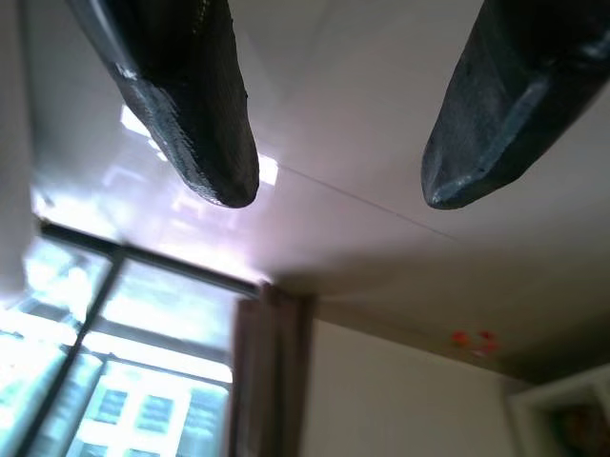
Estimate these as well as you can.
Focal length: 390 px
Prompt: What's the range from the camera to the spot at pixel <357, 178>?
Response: approximately 87.3 cm

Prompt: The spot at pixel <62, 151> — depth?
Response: approximately 93.6 cm

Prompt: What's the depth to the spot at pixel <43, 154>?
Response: approximately 95.0 cm

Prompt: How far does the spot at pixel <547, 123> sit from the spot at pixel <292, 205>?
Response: approximately 90.2 cm

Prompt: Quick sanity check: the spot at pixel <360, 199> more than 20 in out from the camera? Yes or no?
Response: yes

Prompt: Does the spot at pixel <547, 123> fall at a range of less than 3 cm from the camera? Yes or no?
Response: no

